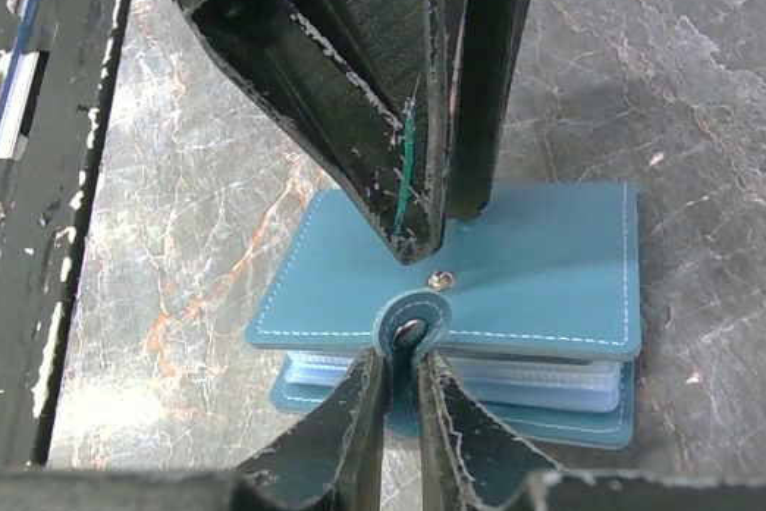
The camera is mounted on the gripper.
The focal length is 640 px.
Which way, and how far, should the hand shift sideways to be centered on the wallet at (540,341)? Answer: 1.4 inches right
